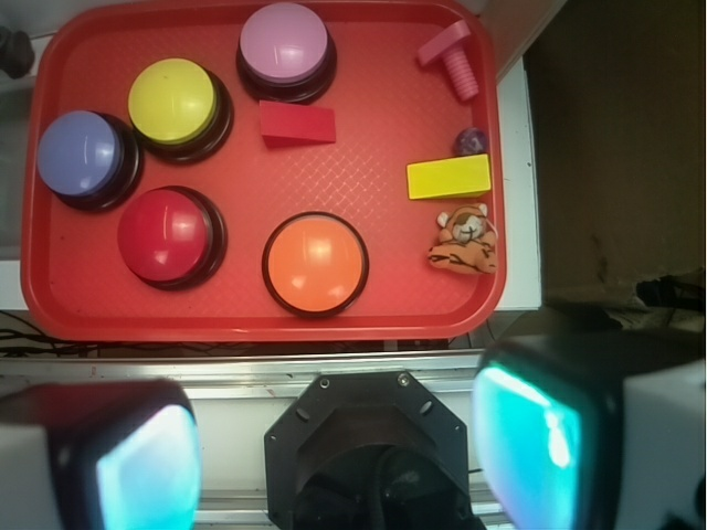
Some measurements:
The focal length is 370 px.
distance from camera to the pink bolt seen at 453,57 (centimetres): 30.2
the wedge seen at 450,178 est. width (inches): 1.3
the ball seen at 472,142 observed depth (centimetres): 29.4
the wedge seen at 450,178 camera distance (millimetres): 298
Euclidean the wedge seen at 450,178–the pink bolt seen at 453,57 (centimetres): 10.6
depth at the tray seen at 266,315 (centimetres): 30.4
